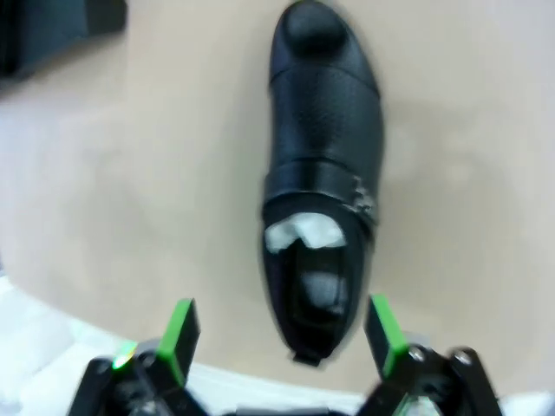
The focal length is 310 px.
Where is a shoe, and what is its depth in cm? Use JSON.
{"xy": [321, 173], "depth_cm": 18.6}
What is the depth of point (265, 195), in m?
0.200
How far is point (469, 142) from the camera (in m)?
0.223
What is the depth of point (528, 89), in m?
0.194
